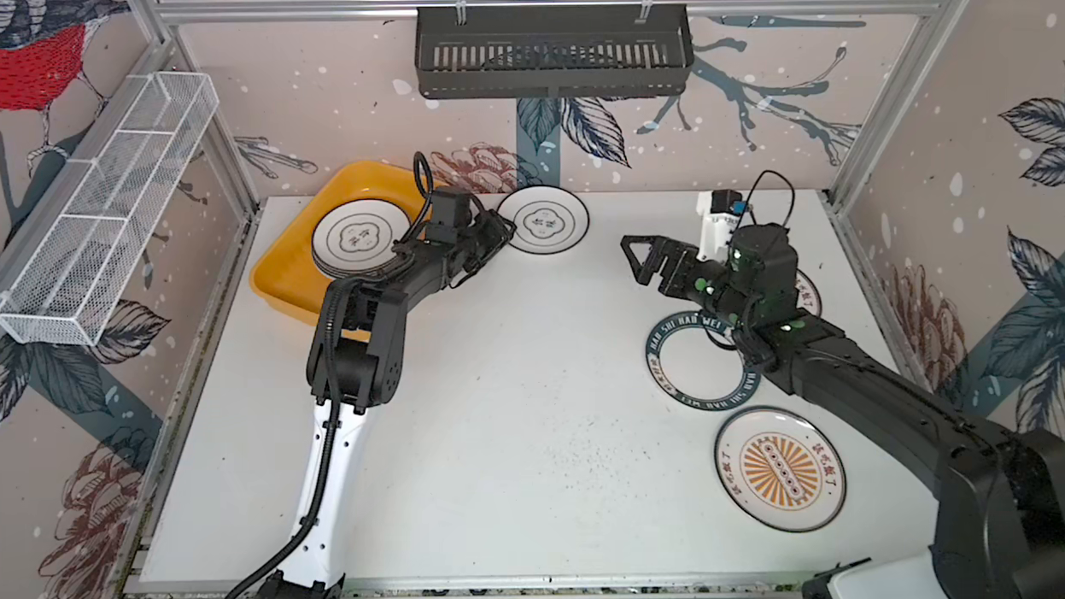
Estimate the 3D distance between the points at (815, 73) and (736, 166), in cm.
22.2
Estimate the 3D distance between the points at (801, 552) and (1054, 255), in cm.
48.6
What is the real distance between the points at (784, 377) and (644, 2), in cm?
58.0
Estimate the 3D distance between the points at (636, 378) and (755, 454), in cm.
19.9
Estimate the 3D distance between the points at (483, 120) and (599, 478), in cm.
64.6
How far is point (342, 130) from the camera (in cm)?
114.9
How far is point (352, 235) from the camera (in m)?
1.13
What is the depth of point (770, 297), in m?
0.66
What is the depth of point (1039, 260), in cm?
78.0
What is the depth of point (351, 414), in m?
0.68
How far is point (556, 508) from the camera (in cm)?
86.7
